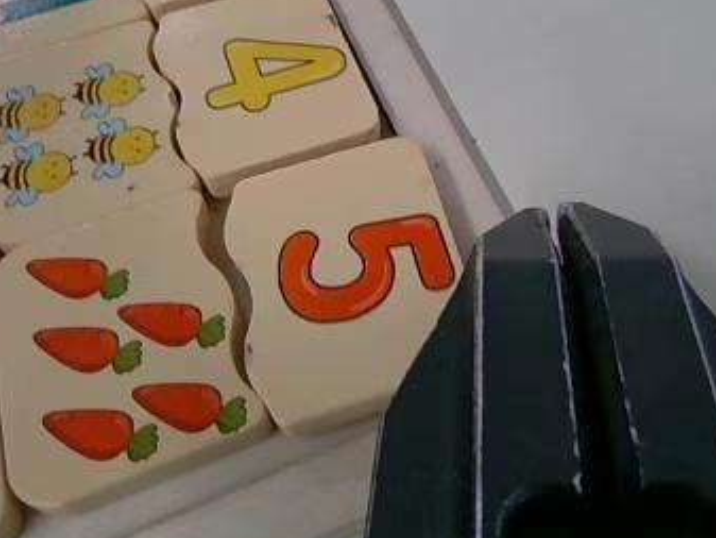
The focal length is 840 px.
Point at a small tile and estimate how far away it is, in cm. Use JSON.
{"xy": [268, 79], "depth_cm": 12.5}
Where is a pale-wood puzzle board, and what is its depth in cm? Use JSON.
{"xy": [168, 390], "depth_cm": 9.7}
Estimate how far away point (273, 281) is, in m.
0.106
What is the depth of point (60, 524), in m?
0.090
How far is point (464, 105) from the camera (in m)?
0.127
